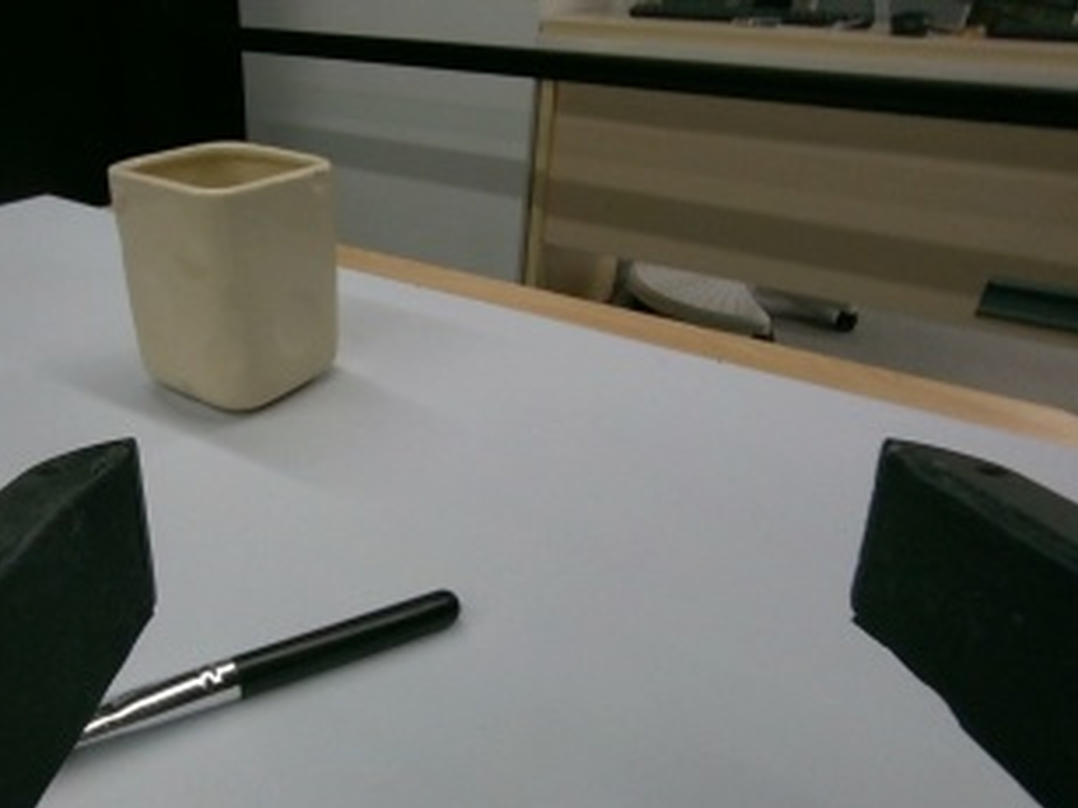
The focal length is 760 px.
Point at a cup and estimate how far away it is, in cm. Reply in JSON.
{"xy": [225, 225], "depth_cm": 30.9}
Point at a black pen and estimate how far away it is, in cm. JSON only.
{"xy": [334, 645], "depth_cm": 22.9}
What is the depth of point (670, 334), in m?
0.510
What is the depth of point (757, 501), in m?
0.311
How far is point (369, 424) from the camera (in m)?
0.357
